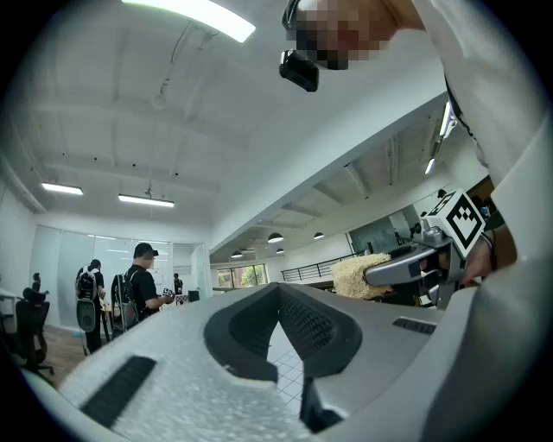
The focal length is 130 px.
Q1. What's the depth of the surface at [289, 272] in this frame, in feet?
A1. 26.1 ft

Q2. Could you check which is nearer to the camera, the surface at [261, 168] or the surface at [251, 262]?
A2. The surface at [261, 168]

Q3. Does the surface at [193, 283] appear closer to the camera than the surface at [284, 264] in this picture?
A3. Yes

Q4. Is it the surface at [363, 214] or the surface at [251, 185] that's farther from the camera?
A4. The surface at [363, 214]

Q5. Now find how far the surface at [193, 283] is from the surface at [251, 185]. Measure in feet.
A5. 12.2 ft

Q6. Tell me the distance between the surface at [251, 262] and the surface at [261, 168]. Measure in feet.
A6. 19.6 ft

